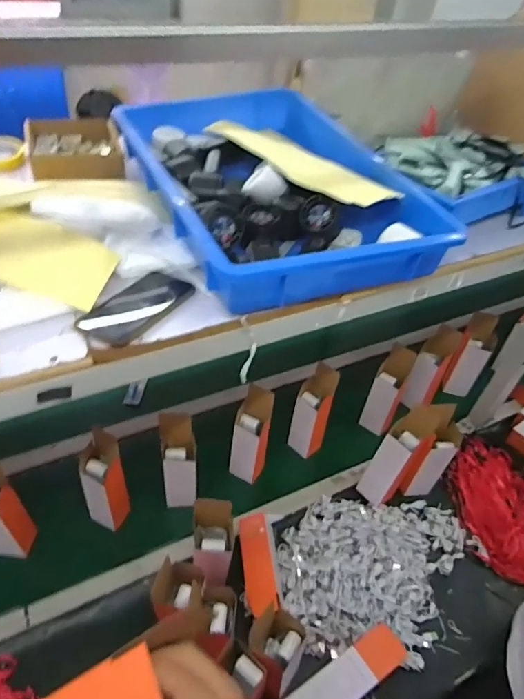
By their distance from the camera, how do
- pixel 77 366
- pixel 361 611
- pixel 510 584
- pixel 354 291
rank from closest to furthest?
1. pixel 77 366
2. pixel 354 291
3. pixel 361 611
4. pixel 510 584

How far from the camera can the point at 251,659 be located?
62.6 centimetres

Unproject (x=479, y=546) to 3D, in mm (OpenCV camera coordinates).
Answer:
(457, 416, 956)

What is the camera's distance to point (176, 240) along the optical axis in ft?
2.29

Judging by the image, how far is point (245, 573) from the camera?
2.666 feet

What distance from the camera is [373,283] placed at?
0.67 metres

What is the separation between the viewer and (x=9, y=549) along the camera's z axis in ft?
2.80

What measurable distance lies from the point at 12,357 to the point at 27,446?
0.67 meters

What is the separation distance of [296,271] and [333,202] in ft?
0.52

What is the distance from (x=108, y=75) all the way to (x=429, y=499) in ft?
7.56

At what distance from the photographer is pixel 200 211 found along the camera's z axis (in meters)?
0.64

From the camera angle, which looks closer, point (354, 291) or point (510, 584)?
point (354, 291)

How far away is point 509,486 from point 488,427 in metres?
0.23

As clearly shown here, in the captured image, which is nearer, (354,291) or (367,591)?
(354,291)

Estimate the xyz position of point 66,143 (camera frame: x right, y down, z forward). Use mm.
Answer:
(-384, -401, 940)

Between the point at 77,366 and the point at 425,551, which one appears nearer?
the point at 77,366

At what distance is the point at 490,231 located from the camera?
0.86 metres

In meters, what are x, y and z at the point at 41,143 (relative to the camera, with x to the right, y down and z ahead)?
(-0.423, -0.390, 0.914)

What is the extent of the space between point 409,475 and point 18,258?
2.789 feet

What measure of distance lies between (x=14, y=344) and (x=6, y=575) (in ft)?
2.41

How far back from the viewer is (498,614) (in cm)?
84.0

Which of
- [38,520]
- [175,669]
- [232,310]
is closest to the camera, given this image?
[175,669]

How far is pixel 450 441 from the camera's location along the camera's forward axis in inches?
37.60
